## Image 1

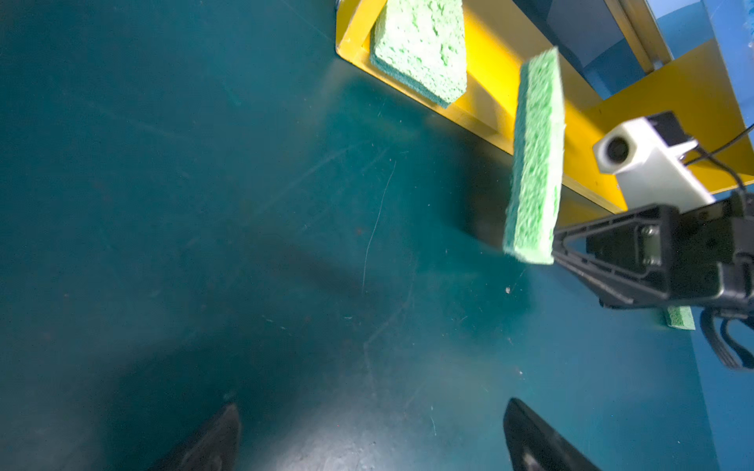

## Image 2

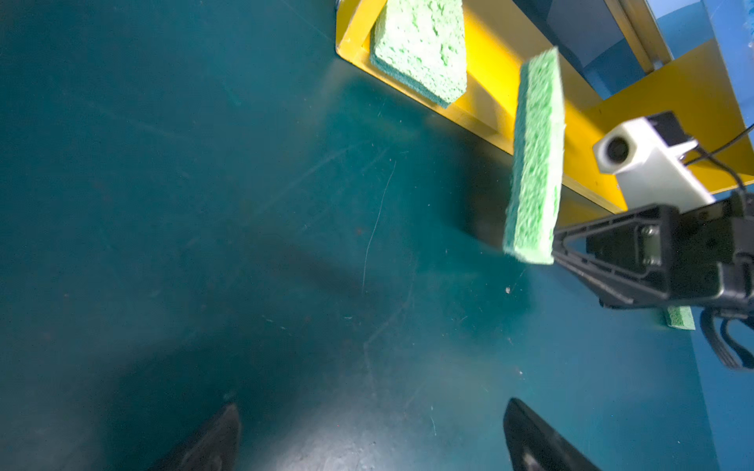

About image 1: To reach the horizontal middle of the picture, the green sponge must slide left.
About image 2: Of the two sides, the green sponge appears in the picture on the right.
